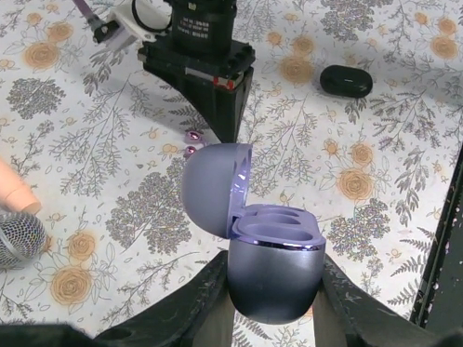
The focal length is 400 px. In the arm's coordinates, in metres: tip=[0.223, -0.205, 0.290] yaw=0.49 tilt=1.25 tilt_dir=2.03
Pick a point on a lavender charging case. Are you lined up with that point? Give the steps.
Lavender charging case: at (278, 243)
Spot straight below the gripper: (273, 261)
Offset right in the image: about -0.002 m
Offset up in the image: about -0.007 m (measured in the arm's xy plane; from this camera angle, the point appears above the landing spot)
Image right, in the arm's axes = (cos(yaw), sin(yaw)) = (cos(0.49), sin(0.49)) = (0.882, 0.471)
Image up, in the arm's axes = (-sin(yaw), cos(yaw)) = (-0.471, 0.882)
Move = offset right * image right + offset up * image up = -0.002 * (0.882, 0.471) + (-0.007) * (-0.471, 0.882) = (0.002, -0.007) m
Target = tip + move = (0.223, -0.205) + (0.002, -0.007) = (0.225, -0.212) m
Distance to move = sqrt(0.002^2 + (-0.007)^2) = 0.007 m
Lined up (within 0.02 m)? 0.007 < 0.02, so yes
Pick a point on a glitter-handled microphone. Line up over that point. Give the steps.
Glitter-handled microphone: at (6, 244)
Spot straight below the gripper: (273, 261)
Offset right in the image: about -0.224 m
Offset up in the image: about 0.067 m
Image right, in the arm's axes = (cos(yaw), sin(yaw)) = (cos(0.49), sin(0.49)) = (0.882, 0.471)
Image up, in the arm's axes = (-sin(yaw), cos(yaw)) = (-0.471, 0.882)
Move = offset right * image right + offset up * image up = -0.224 * (0.882, 0.471) + 0.067 * (-0.471, 0.882) = (-0.229, -0.046) m
Target = tip + move = (0.223, -0.205) + (-0.229, -0.046) = (-0.006, -0.251) m
Distance to move = sqrt((-0.229)^2 + (-0.046)^2) = 0.234 m
Lined up before the move (within 0.02 m)? 0.234 >= 0.02, so no
